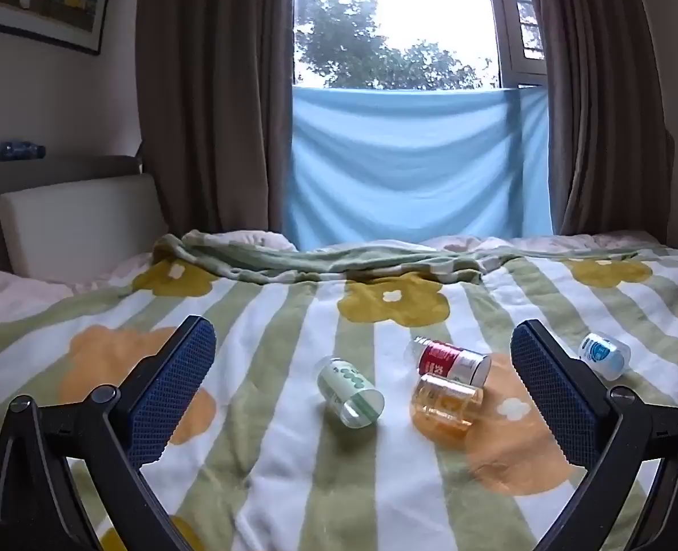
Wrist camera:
Q: From where this photo was taken, how far away is the point at (327, 184) (mm)?
A: 1302 millimeters
Q: So how far away from us is the point at (336, 343) in this picture (mm)?
A: 634 millimeters
Q: Estimate the camera's range to the point at (147, 111). Answer in mm.
A: 1051 millimeters
